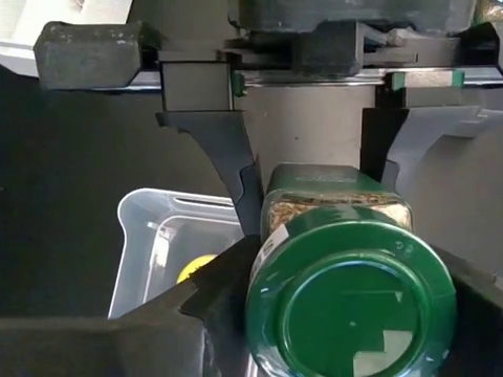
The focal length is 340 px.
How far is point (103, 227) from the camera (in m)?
0.371
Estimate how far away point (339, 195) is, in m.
0.099
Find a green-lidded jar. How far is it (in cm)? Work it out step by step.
Location: (351, 309)
Edges: (249, 290), (454, 290)
Size in pixels = 454 - 249 = 205 px
Real size ≈ 4.3 cm
Depth = focal length · real size / size in pixels = 340 · 4.3 / 205 = 7.1 cm
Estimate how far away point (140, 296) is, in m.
0.350
